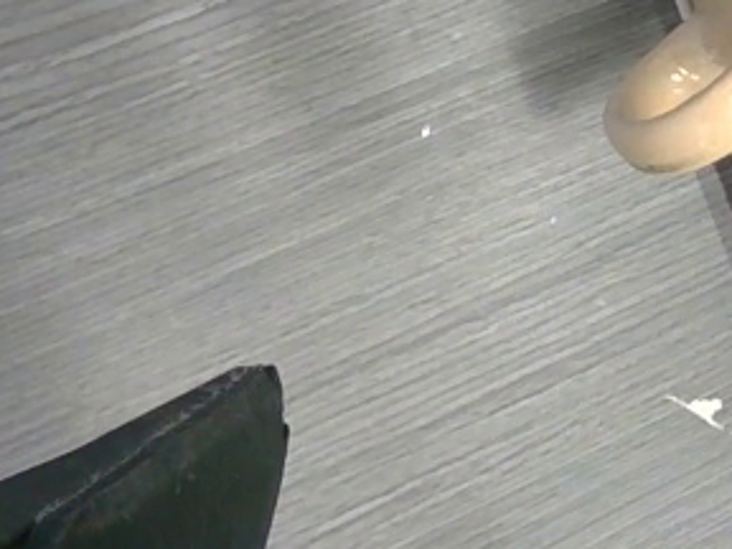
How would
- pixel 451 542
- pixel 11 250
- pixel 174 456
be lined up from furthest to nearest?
pixel 451 542 > pixel 11 250 > pixel 174 456

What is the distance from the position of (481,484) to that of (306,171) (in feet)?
0.36

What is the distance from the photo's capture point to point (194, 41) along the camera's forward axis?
0.30 m

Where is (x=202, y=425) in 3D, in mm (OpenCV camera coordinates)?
(-17, 17, 130)

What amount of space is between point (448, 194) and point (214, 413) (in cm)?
19.1

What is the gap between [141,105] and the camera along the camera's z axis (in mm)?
302

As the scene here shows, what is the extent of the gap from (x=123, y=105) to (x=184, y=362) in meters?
0.07

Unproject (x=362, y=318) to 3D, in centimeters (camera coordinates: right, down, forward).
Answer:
(0.0, 1.3, 32.3)

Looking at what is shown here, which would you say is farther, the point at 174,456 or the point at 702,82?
the point at 702,82

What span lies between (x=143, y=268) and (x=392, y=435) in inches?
3.34

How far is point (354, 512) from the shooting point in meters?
0.34

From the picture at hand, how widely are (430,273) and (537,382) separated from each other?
0.05 meters

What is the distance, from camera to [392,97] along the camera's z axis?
308 millimetres

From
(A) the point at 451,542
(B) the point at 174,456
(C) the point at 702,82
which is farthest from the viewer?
(A) the point at 451,542

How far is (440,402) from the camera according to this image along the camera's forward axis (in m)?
0.33

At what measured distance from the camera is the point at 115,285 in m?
0.31

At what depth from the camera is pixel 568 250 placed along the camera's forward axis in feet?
1.06

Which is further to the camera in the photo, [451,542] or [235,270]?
[451,542]

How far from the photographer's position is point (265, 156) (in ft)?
1.01

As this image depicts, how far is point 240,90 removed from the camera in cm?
30.4

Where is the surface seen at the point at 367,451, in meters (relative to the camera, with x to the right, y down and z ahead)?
(0.002, 0.052, 0.334)

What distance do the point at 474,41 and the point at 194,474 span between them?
0.20 m
